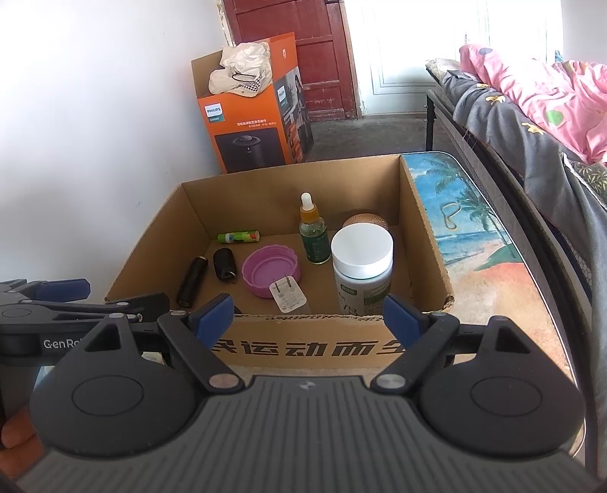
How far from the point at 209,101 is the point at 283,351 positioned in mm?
1334

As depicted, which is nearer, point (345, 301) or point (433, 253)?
point (433, 253)

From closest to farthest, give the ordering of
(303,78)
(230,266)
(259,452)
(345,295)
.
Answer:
(259,452), (345,295), (230,266), (303,78)

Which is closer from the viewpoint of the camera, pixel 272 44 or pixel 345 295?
pixel 345 295

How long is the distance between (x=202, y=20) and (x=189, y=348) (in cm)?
193.3

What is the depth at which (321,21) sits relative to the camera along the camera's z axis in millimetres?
1486

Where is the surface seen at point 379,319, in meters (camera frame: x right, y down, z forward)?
(0.048, 0.058, 0.179)

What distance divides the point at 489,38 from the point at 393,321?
215.9cm

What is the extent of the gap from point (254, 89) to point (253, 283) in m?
1.063

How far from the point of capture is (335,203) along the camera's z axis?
0.380 metres

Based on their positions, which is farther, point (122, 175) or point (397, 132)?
point (397, 132)

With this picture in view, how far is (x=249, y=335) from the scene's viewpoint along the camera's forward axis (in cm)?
21.3

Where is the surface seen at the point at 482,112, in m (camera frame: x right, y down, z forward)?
(0.434, -0.299, 0.562)

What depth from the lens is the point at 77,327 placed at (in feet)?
0.316

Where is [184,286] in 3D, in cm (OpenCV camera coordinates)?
(-16.5, 7.2, 35.4)

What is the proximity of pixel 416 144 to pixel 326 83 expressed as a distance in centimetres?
77.7

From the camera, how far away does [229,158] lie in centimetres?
145.4

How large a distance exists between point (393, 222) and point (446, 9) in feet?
6.090

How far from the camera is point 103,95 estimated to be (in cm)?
76.0

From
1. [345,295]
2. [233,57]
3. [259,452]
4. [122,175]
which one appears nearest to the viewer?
[259,452]

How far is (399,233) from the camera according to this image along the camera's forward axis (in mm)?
382

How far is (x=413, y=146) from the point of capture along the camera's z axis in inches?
59.34

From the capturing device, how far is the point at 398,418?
1.74 inches
